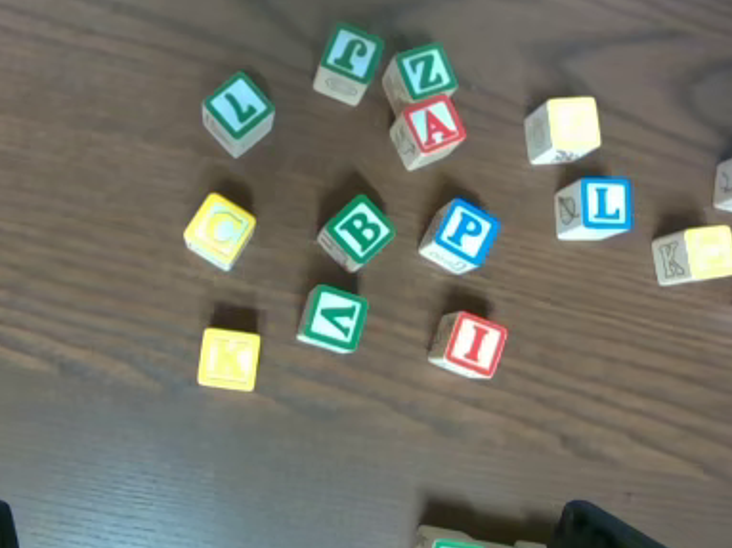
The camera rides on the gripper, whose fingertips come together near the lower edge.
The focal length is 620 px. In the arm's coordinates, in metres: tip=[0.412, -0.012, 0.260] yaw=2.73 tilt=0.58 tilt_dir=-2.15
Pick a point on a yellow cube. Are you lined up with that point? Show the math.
Yellow cube: at (230, 346)
Where the gripper would land: (228, 428)
Gap right in the picture ≈ 0.000 m
Gap up in the picture ≈ 0.046 m
Picture right, in the arm's axes = (cos(yaw), sin(yaw)) = (cos(2.73), sin(2.73)) = (-0.916, 0.400)
Picture up, in the arm's axes = (-sin(yaw), cos(yaw)) = (-0.400, -0.916)
Move = gap right × picture right + gap up × picture up = 0.000 × (-0.916, 0.400) + 0.046 × (-0.400, -0.916) = (-0.018, -0.042) m
Target = tip + move = (0.412, -0.012) + (-0.018, -0.042) = (0.394, -0.054) m
Length of the move = √((-0.018)² + (-0.042)²) = 0.046 m
Lined up (within 0.02 m)? 0.046 ≥ 0.02, so no
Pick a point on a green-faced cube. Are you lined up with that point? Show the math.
Green-faced cube: at (239, 109)
Where the gripper would land: (228, 428)
Gap right in the picture ≈ 0.002 m
Gap up in the picture ≈ 0.177 m
Picture right, in the arm's axes = (cos(yaw), sin(yaw)) = (cos(2.73), sin(2.73)) = (-0.916, 0.400)
Picture up, in the arm's axes = (-sin(yaw), cos(yaw)) = (-0.400, -0.916)
Move = gap right × picture right + gap up × picture up = 0.002 × (-0.916, 0.400) + 0.177 × (-0.400, -0.916) = (-0.073, -0.161) m
Target = tip + move = (0.412, -0.012) + (-0.073, -0.161) = (0.339, -0.173) m
Length of the move = √((-0.073)² + (-0.161)²) = 0.177 m
Lined up (within 0.02 m)? 0.177 ≥ 0.02, so no
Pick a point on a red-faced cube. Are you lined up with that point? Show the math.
Red-faced cube: at (469, 344)
Where the gripper would land: (228, 428)
Gap right in the picture ≈ 0.131 m
Gap up in the picture ≈ 0.047 m
Picture right, in the arm's axes = (cos(yaw), sin(yaw)) = (cos(2.73), sin(2.73)) = (-0.916, 0.400)
Picture up, in the arm's axes = (-sin(yaw), cos(yaw)) = (-0.400, -0.916)
Move = gap right × picture right + gap up × picture up = 0.131 × (-0.916, 0.400) + 0.047 × (-0.400, -0.916) = (-0.139, 0.009) m
Target = tip + move = (0.412, -0.012) + (-0.139, 0.009) = (0.273, -0.003) m
Length of the move = √((-0.139)² + 0.009²) = 0.139 m
Lined up (within 0.02 m)? 0.139 ≥ 0.02, so no
